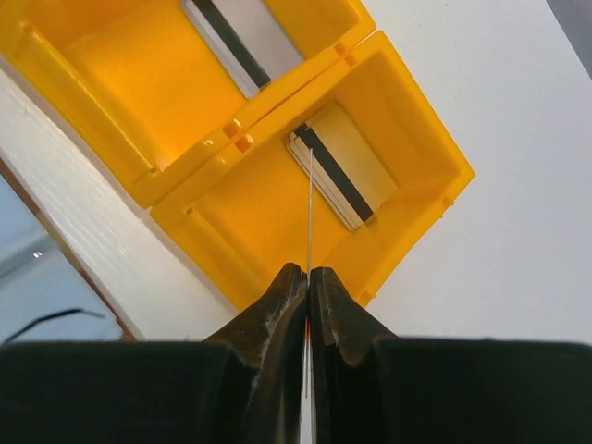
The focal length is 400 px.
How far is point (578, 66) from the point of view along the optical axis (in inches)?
17.41

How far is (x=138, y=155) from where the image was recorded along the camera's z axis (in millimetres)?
225

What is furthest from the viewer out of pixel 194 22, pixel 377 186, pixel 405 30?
pixel 405 30

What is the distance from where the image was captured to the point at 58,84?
0.713 feet

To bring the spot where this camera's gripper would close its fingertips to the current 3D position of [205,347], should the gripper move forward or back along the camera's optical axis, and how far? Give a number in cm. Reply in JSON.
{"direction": "back", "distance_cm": 11.6}

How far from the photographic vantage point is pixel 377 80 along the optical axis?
26.7 cm

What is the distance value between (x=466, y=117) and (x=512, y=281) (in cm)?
16.9

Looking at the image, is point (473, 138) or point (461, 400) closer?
point (461, 400)

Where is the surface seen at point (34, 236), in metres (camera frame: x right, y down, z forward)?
(-0.155, 0.008, 0.242)

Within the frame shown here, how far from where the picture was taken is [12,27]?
0.21m

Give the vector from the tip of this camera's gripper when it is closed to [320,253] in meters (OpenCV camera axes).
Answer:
(0.015, 0.007, 0.160)

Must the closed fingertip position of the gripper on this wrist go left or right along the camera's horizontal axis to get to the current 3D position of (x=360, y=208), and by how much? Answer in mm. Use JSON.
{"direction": "right", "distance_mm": 48}

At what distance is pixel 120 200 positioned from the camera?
263 mm

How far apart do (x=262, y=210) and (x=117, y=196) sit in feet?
0.32

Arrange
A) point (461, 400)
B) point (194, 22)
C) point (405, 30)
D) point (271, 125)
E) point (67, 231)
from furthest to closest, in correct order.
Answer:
point (405, 30) → point (194, 22) → point (67, 231) → point (271, 125) → point (461, 400)

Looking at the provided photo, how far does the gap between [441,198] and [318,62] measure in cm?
11.8

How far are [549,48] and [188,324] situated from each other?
467 millimetres

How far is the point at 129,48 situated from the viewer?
26.5cm

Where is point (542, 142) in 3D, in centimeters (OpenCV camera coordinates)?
(26.5, -8.5, 41.4)

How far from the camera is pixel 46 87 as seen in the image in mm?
220

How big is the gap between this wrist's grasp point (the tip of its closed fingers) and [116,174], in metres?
0.14

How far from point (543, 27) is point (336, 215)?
33.8cm

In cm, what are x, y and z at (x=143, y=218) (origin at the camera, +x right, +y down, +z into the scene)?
(-10.0, -0.2, 26.8)

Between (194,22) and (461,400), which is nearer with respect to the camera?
(461,400)

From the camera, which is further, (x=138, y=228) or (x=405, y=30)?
(x=405, y=30)

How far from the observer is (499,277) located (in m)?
0.38
